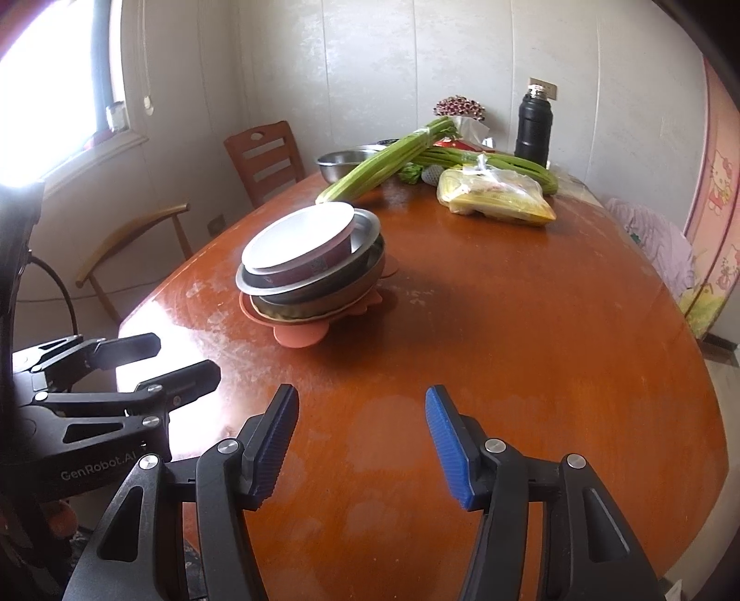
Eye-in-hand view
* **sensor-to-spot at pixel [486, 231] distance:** 41 centimeters.
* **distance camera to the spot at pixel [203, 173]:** 102 centimeters.
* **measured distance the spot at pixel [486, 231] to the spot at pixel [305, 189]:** 41 centimeters.
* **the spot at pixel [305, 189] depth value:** 60 centimeters.
